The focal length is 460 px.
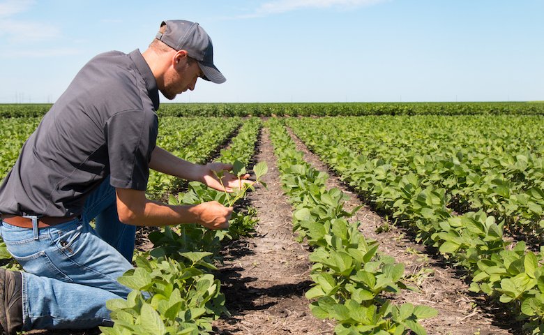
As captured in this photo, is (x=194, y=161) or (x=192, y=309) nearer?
(x=192, y=309)

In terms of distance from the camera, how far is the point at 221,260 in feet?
10.3

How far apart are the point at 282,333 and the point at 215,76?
159cm

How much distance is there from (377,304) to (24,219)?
84.4 inches

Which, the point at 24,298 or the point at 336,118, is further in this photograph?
the point at 336,118

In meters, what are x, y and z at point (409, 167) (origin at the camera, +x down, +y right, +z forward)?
(0.00, 1.94, 6.49)

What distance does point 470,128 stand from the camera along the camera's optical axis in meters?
15.7

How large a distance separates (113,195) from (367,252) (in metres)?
1.62

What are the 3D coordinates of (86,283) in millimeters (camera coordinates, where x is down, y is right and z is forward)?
(644, -1036, 2574)

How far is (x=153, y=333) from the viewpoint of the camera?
177 centimetres

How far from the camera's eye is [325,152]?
9242 mm

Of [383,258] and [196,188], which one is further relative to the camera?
[196,188]

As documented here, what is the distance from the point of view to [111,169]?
2193 mm

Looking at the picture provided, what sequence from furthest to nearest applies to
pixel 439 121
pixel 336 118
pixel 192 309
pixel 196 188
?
pixel 336 118 → pixel 439 121 → pixel 196 188 → pixel 192 309

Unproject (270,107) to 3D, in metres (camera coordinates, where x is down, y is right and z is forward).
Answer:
(-5.25, -0.15, 40.19)

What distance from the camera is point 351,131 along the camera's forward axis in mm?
14016

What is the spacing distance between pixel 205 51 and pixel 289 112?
118ft

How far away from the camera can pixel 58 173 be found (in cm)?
235

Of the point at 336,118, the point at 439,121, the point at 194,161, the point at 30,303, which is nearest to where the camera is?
the point at 30,303

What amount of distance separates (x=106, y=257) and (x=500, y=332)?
236cm

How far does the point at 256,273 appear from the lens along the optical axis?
384 centimetres

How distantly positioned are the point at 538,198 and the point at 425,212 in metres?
1.14

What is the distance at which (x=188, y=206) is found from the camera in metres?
2.55
